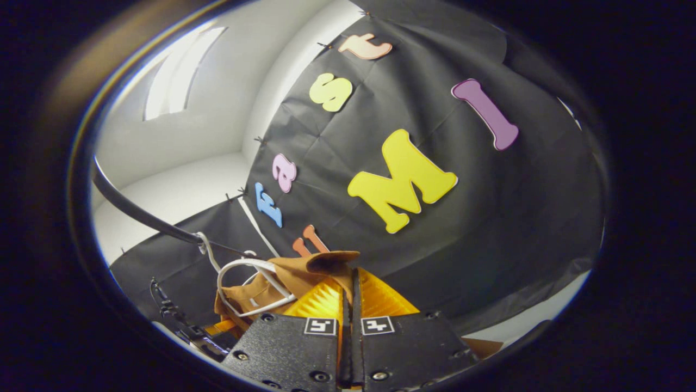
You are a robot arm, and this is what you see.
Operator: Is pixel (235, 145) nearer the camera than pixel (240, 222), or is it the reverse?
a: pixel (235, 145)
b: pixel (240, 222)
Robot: b
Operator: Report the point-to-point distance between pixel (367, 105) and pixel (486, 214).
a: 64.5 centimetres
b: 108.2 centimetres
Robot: a
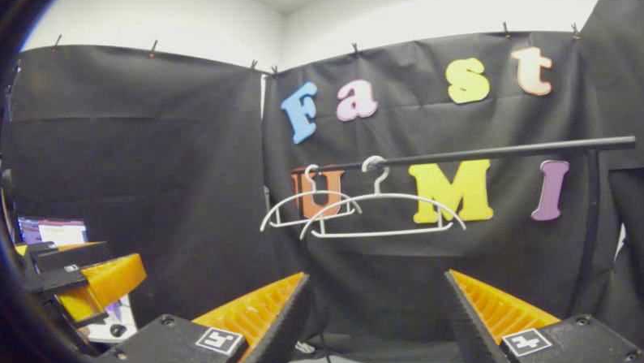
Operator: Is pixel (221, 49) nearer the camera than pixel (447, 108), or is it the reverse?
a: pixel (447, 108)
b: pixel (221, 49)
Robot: a
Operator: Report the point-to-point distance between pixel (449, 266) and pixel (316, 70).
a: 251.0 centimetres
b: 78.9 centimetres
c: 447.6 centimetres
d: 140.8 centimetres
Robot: d
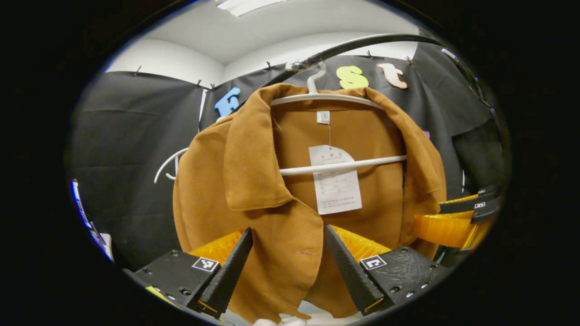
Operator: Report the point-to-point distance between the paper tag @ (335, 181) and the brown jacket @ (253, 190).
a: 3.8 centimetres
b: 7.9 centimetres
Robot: b
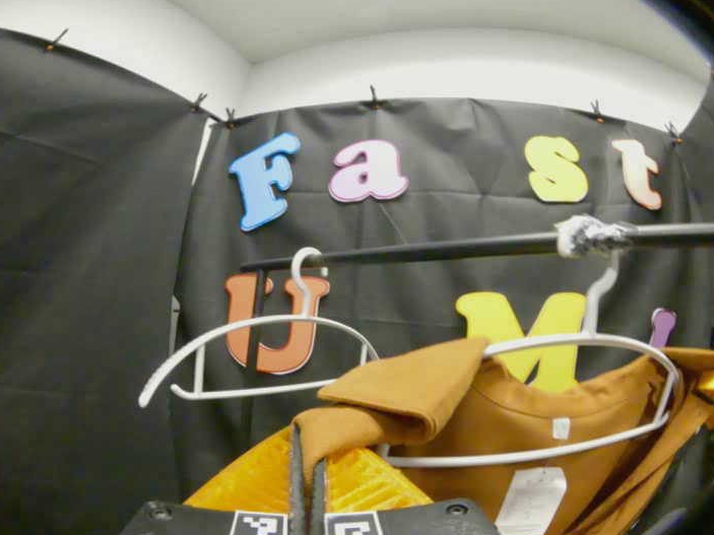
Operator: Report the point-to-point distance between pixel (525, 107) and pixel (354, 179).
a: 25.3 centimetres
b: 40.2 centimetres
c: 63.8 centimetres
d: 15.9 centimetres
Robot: c
